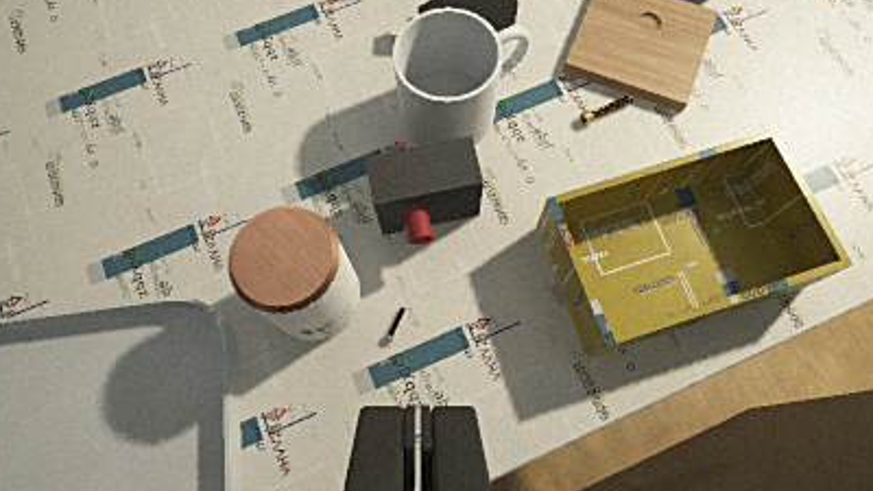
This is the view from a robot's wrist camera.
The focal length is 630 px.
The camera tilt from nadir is 18 degrees.
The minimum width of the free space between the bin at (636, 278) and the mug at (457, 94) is 9.2 cm.
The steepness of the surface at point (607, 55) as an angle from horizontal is 0 degrees.
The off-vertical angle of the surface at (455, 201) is 0 degrees.
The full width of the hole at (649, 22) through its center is 2.1 cm.
